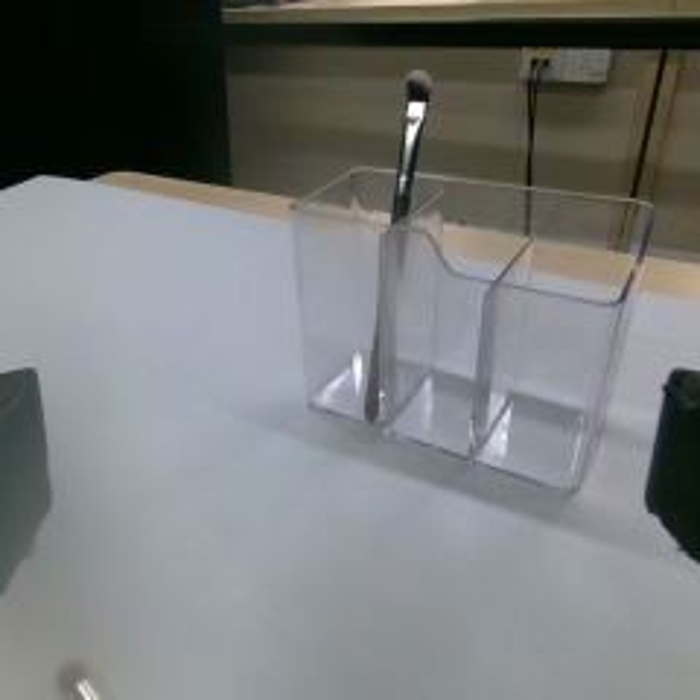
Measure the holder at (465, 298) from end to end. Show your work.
Physical size: about 12.6 cm
Edge pixels: (298, 269), (620, 350)
Size in the image = sqrt((620 - 298)^2 + (350 - 269)^2) = 332 px
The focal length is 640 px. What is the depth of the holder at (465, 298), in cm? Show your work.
Depth = focal length * physical size / size in the image = 640 * 12.6 / 332 = 24.3 cm
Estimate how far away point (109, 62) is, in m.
1.435
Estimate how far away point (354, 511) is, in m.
0.248
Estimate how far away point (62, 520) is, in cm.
25.6
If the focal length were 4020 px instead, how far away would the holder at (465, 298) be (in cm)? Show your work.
Depth = focal length * physical size / size in the image = 4020 * 12.6 / 332 = 152.6 cm
